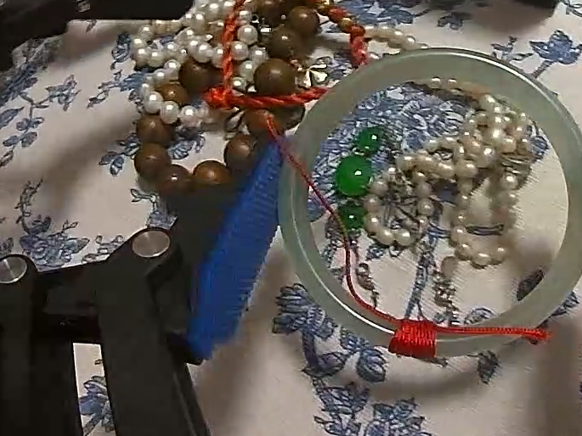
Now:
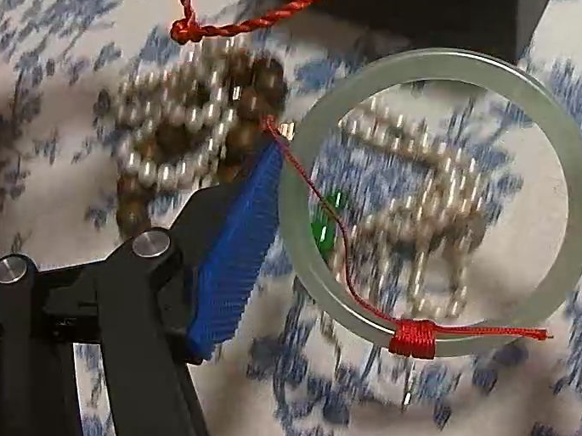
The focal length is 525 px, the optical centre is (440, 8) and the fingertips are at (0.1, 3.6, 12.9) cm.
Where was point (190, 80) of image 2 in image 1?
[217, 18]
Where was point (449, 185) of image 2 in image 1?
[491, 122]
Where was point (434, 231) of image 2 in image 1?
[478, 169]
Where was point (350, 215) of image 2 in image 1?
[387, 155]
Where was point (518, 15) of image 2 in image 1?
out of view
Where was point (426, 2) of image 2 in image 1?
out of view
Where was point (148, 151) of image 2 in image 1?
[170, 91]
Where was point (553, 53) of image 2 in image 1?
out of view
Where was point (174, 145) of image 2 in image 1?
[199, 82]
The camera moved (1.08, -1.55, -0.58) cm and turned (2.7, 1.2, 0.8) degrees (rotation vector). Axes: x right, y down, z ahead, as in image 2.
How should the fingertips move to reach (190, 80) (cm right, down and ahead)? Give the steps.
In image 1: (217, 18)
Lens distortion: too large to triangulate
Depth ≈ 20.1 cm
Right of the camera ≈ -10.5 cm
Down from the camera ≈ 3.0 cm
From the fingertips = (right, down, depth) - fingertips = (-10.5, 3.0, 20.1) - (0.1, 3.6, 12.9) = (-10.6, -0.6, 7.2) cm
Would the fingertips close on that exact spot? no
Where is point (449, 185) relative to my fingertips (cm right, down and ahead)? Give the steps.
In image 1: (491, 122)
Lens distortion: too large to triangulate
Depth ≈ 16.6 cm
Right of the camera ≈ 0.3 cm
Down from the camera ≈ 5.8 cm
From the fingertips = (right, down, depth) - fingertips = (0.3, 5.8, 16.6) - (0.1, 3.6, 12.9) = (0.2, 2.2, 3.7) cm
Would the fingertips close on that exact spot? no
